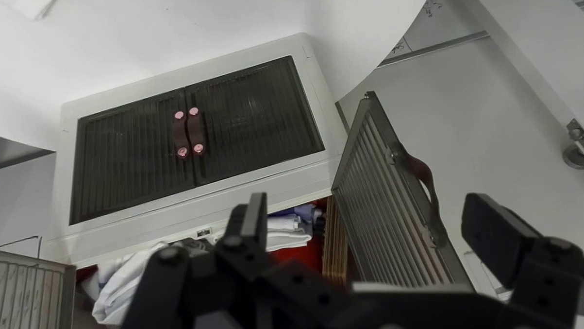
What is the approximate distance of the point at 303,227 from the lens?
1.670 ft

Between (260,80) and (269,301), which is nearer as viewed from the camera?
(269,301)

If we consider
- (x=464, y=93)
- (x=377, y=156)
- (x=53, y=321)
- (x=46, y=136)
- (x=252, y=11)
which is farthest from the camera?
(x=464, y=93)

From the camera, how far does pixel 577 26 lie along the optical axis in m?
0.78

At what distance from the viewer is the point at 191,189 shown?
0.53 metres

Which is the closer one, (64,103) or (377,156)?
(377,156)

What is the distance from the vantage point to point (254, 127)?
572mm

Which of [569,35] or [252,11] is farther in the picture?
[569,35]

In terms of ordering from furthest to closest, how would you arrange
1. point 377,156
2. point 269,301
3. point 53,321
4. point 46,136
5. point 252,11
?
point 46,136
point 252,11
point 53,321
point 377,156
point 269,301

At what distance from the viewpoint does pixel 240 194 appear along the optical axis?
50.8cm

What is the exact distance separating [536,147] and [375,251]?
0.69 metres

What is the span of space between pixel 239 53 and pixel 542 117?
755mm

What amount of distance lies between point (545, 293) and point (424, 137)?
870mm

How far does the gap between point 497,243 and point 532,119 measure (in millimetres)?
919

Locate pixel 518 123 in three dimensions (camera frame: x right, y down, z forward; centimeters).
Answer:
(56.4, -10.3, 88.1)

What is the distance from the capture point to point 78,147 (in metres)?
0.61

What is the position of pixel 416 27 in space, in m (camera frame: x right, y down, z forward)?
(0.359, -0.393, 1.023)

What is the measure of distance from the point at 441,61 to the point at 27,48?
0.94 metres

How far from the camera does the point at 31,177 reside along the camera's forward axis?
111.7cm

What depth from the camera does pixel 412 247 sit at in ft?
0.98

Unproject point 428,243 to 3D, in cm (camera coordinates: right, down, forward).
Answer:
(10.6, 6.1, 27.4)

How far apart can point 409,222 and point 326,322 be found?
237 millimetres

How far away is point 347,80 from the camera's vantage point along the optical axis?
79.1cm
